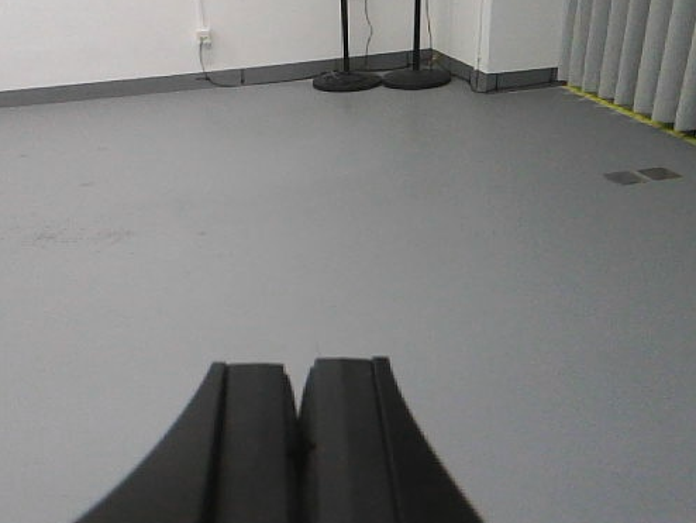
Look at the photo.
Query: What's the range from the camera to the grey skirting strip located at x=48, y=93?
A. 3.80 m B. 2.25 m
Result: A. 3.80 m
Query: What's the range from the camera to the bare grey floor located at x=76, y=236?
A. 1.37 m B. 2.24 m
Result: B. 2.24 m
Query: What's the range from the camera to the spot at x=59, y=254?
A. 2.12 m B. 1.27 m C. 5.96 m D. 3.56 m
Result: A. 2.12 m
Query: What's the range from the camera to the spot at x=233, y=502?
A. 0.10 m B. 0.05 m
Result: A. 0.10 m
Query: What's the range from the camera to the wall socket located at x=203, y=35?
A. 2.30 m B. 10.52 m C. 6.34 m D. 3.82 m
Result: D. 3.82 m
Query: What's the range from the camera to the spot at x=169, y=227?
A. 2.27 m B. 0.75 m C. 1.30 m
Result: A. 2.27 m
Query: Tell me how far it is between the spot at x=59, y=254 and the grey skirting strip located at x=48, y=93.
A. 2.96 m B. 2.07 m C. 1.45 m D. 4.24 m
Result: B. 2.07 m
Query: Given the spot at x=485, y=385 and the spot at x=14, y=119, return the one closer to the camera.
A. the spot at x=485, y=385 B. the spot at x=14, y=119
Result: A. the spot at x=485, y=385
